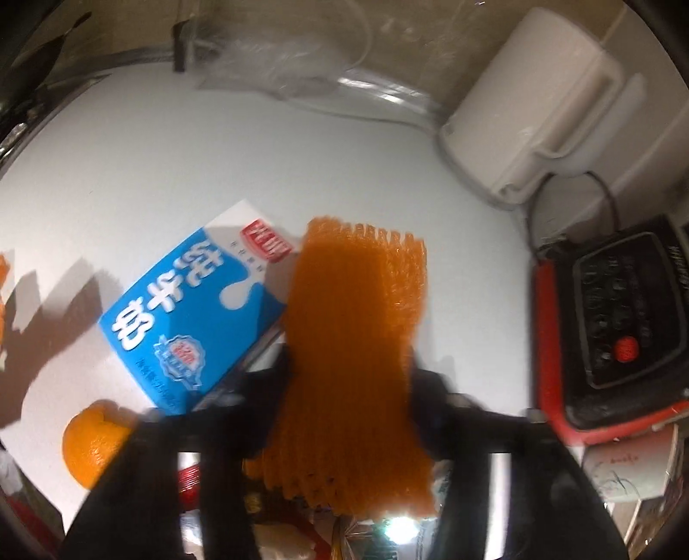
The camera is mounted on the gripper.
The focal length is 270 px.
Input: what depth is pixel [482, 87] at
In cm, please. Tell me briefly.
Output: Close to 20.7 centimeters.
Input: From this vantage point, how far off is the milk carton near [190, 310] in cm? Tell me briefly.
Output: Looks like 10.3 centimeters.
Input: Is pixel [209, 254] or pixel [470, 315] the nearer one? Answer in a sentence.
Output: Pixel [209, 254] is closer.
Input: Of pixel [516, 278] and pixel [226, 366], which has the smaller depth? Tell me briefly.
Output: pixel [226, 366]
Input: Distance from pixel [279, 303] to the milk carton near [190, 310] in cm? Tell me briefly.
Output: About 4.2 centimeters, straight-line.
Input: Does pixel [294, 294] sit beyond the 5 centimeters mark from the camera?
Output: Yes
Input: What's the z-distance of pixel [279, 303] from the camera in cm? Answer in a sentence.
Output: That's 11.8 centimeters.
